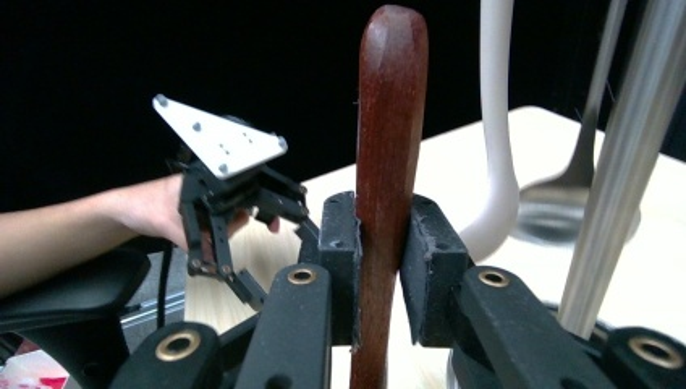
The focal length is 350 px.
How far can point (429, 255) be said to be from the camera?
0.07 m

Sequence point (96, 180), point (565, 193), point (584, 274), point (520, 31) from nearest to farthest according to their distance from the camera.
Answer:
1. point (584, 274)
2. point (565, 193)
3. point (96, 180)
4. point (520, 31)

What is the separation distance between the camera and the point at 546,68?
52.69 inches

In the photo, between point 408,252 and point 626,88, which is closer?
point 408,252

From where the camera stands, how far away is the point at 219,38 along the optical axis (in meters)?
0.98

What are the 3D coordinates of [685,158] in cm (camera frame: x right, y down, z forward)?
(110.5, -11.7, 112.9)

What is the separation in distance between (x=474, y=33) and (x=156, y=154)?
113.8cm

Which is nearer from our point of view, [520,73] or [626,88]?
[626,88]

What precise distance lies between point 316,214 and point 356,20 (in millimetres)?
813

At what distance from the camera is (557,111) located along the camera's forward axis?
1405 mm

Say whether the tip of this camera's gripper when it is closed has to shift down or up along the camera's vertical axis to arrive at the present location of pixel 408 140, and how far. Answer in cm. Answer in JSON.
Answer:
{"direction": "up", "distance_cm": 1.9}

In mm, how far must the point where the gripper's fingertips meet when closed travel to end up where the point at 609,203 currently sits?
108

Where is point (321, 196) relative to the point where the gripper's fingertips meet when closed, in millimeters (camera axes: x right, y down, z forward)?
(-39, -3, 386)

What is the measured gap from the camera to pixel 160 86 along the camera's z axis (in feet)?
3.31

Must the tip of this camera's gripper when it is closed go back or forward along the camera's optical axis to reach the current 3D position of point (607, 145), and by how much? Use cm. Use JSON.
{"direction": "forward", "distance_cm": 2.6}

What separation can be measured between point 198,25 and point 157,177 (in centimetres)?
49.9

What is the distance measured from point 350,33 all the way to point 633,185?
41.71 inches

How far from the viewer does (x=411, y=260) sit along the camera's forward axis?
0.09 meters

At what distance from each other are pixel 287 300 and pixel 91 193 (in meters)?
1.33

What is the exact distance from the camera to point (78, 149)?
1.04 m

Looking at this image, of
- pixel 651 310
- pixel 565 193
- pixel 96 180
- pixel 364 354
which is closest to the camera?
pixel 364 354

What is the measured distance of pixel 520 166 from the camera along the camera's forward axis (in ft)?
1.57

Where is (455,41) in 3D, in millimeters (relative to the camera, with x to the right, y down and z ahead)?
(389, -527, 1208)

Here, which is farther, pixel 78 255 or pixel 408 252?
pixel 78 255

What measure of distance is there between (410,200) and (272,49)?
1068 mm

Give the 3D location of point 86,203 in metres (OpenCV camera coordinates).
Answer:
(-0.243, 0.009, 0.331)

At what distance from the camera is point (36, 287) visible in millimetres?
358
